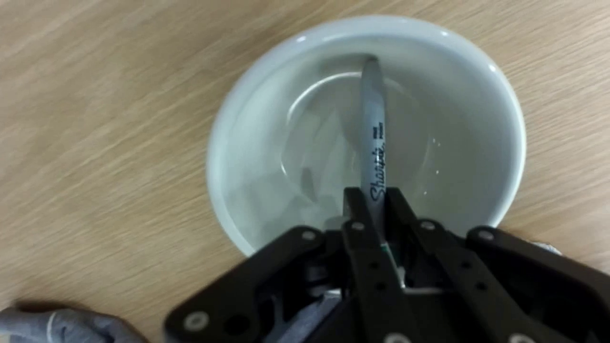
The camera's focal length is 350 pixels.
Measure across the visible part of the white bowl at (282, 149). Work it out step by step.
Actual size ≈ 12.0 cm
Edge pixels: (208, 144), (521, 115)
Size in pixels = √((521 - 208)² + (144 - 115)²) = 314 px
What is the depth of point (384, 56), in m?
0.156
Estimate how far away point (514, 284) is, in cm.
11.0
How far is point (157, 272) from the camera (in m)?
0.253
